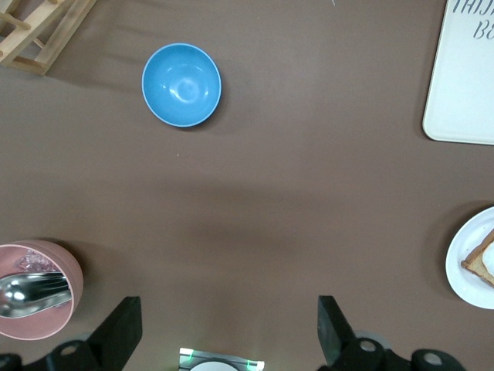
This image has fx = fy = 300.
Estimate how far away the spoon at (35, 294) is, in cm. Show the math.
Physical size ≈ 7.9 cm
Edges: (34, 273), (36, 312)
Size in pixels = √((36 − 34)² + (312 − 273)²) = 39 px
Depth = focal length × physical size / size in pixels = 300 × 7.9 / 39 = 60.8 cm
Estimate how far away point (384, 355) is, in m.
0.10
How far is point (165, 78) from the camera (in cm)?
52.6
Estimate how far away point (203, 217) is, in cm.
60.3
